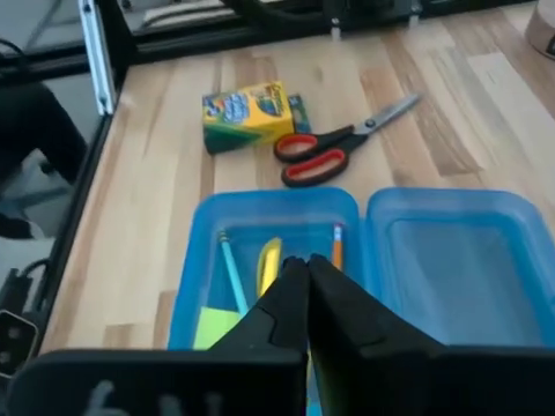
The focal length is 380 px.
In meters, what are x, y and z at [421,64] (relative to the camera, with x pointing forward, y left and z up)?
(0.465, -0.178, 0.178)

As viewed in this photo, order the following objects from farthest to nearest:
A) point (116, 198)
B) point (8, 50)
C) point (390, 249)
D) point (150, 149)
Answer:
point (8, 50)
point (150, 149)
point (116, 198)
point (390, 249)

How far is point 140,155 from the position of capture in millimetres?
432

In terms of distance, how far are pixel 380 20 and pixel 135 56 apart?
0.35 metres

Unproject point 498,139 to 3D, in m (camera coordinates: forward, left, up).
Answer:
(0.378, -0.222, 0.069)

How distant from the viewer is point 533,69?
43.3 centimetres

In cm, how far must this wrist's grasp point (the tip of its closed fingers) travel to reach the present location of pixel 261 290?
20.5

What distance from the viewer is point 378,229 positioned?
1.028 feet

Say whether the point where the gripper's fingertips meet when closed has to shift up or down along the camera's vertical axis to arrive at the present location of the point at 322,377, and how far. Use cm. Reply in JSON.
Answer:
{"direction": "down", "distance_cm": 1.9}

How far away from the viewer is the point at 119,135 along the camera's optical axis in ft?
1.50

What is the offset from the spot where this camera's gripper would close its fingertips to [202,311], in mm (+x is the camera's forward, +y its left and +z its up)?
(173, 65, -60)

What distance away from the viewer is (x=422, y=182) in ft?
1.18

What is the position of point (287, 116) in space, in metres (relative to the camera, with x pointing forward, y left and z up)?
(0.399, -0.010, 0.098)

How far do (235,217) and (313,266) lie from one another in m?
0.25

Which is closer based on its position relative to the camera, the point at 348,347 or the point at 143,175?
the point at 348,347

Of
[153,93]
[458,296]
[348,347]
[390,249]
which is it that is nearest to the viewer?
[348,347]

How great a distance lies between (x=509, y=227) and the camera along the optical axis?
0.32 m

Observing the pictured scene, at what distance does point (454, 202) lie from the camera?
32.6 cm

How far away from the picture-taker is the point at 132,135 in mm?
456

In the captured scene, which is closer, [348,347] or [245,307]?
[348,347]

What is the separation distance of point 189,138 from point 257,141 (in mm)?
89

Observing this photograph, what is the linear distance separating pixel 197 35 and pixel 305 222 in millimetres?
376

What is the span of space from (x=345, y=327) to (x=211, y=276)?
26.8 centimetres

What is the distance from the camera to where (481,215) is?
324 millimetres

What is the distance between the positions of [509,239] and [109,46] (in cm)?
53.7

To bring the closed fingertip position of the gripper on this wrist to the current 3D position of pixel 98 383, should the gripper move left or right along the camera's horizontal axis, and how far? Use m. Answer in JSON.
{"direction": "left", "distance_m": 0.025}
